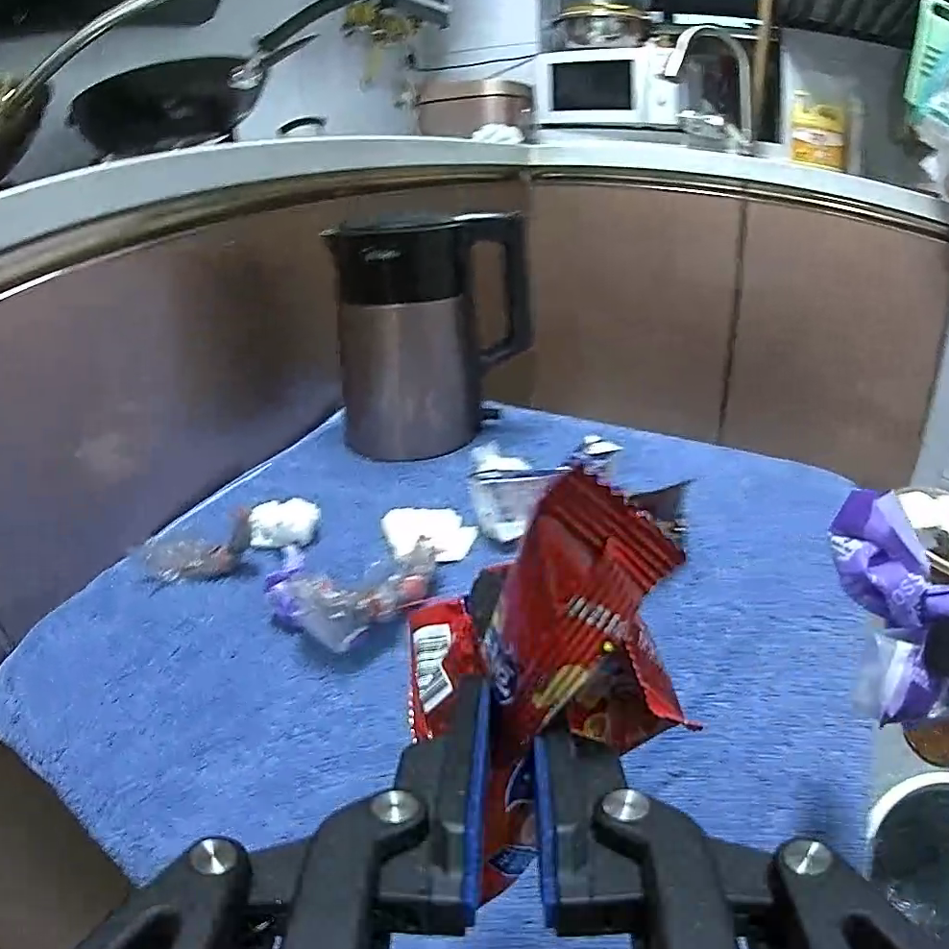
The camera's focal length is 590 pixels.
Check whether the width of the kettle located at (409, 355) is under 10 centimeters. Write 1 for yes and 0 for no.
0
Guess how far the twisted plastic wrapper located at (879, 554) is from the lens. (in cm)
17.7 centimeters
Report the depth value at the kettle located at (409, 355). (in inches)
21.3 inches
